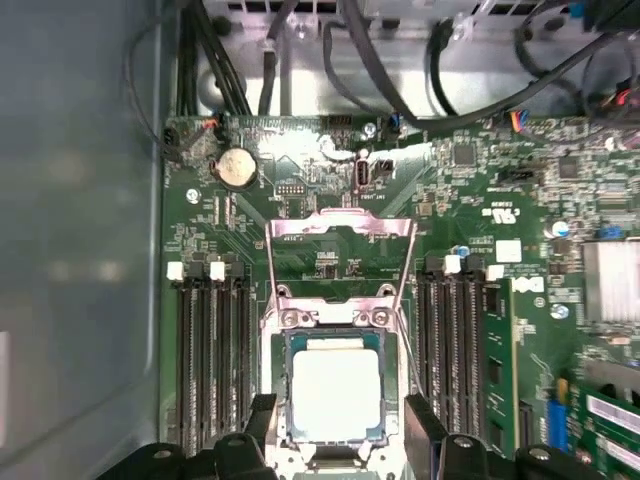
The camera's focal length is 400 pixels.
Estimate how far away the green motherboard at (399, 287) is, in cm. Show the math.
True size ≈ 15.8 cm
Edges: (399, 422), (401, 123)
Apparent size = √((401 − 399)² + (422 − 123)²) = 299 px
Depth = focal length × true size / apparent size = 400 × 15.8 / 299 = 21.1 cm
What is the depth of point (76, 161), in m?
0.138
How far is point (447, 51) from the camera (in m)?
0.233
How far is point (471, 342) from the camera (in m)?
0.204
